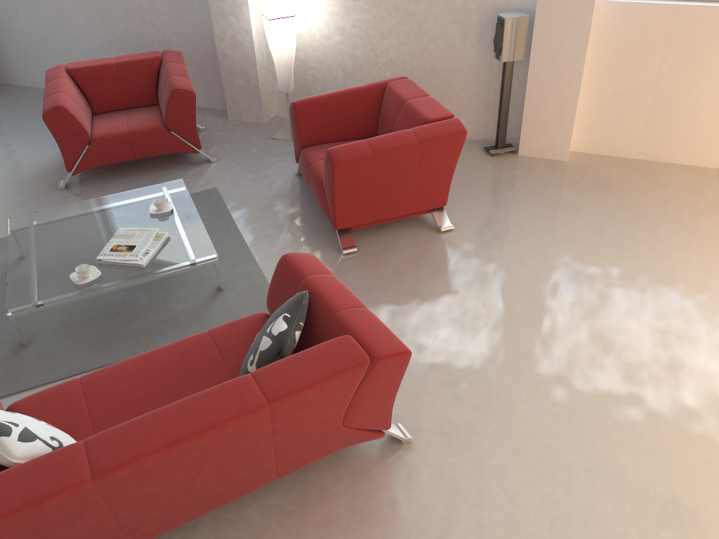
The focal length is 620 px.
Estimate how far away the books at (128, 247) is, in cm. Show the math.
Endpoints: (96, 261), (168, 234)
Physical span ≈ 47.0 cm
Apparent span = √((168 − 96)² + (261 − 234)²) = 77 px
Distance = focal length × physical span ÷ apparent span = 620 × 47.0 ÷ 77 = 378.4 cm
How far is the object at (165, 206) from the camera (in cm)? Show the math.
Endpoints: (149, 206), (173, 206)
Physical span ≈ 15.7 cm
Apparent span = 173 − 149 = 24 px
Distance = focal length × physical span ÷ apparent span = 620 × 15.7 ÷ 24 = 405.6 cm
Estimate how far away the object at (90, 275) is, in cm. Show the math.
Endpoints: (70, 274), (101, 274)
Physical span ≈ 17.7 cm
Apparent span = 101 − 70 = 31 px
Distance = focal length × physical span ÷ apparent span = 620 × 17.7 ÷ 31 = 354.0 cm
